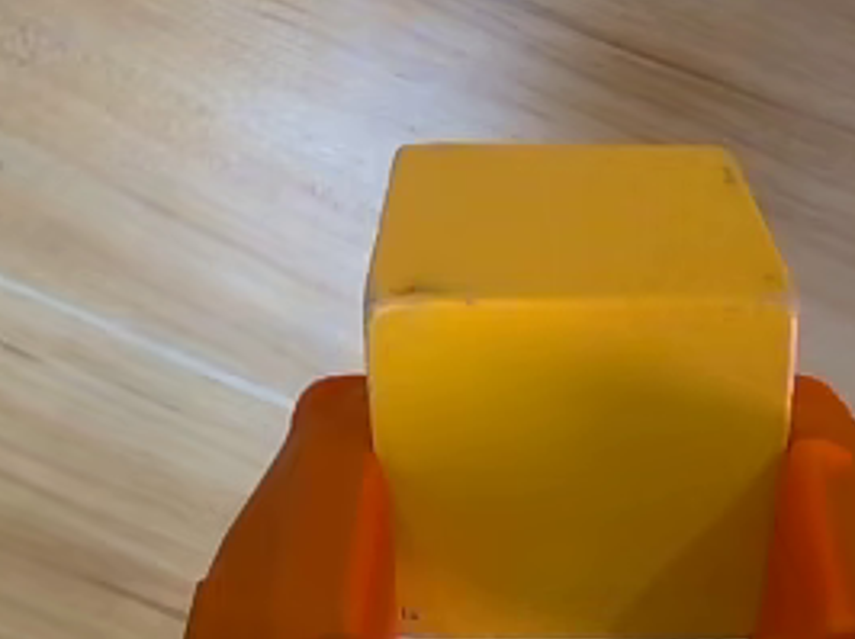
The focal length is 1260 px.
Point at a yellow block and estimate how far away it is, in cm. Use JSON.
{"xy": [576, 306], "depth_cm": 11.8}
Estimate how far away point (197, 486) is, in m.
0.28
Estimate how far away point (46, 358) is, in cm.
27.4
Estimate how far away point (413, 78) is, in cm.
24.9
